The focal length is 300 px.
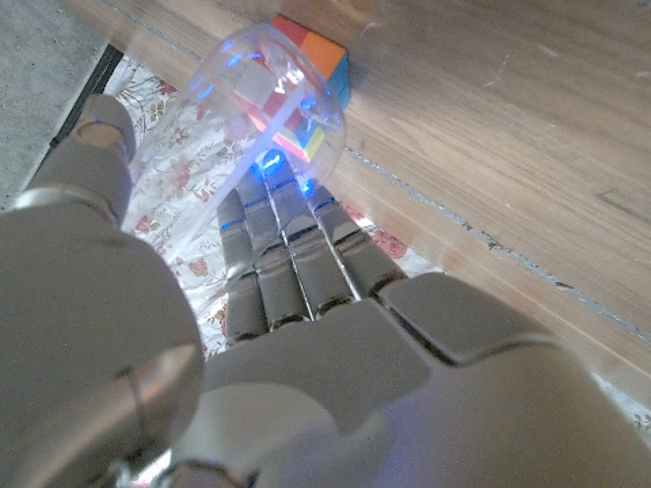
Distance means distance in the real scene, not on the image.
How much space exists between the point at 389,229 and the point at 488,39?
0.40m

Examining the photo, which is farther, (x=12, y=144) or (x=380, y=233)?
(x=12, y=144)

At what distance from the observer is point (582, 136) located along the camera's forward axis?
0.14m

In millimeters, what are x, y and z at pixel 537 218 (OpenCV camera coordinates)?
(130, -14, 214)

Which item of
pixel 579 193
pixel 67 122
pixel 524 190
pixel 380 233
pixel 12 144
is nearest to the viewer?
pixel 579 193

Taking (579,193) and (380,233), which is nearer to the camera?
(579,193)

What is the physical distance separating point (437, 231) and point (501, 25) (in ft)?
0.86

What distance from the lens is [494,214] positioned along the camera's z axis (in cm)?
24.4

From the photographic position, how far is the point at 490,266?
1.174 feet

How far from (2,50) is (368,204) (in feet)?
2.60

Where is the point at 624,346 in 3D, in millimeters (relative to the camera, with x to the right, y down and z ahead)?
(272, 88, 326)

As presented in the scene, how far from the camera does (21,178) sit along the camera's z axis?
0.68 metres

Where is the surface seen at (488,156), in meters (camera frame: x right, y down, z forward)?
(0.087, -0.044, 0.183)

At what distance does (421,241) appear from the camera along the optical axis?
46.1cm

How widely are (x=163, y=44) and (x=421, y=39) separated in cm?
37.8

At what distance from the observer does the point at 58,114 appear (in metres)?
0.69

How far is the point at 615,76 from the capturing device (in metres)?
0.11

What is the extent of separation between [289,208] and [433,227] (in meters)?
0.27

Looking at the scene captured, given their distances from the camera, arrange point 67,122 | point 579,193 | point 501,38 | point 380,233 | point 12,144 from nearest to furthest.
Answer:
point 501,38, point 579,193, point 380,233, point 12,144, point 67,122

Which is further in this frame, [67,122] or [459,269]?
[67,122]

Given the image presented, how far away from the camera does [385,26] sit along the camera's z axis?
0.466 ft

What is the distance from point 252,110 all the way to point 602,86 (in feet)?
0.38

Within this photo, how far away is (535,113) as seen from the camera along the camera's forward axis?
139mm
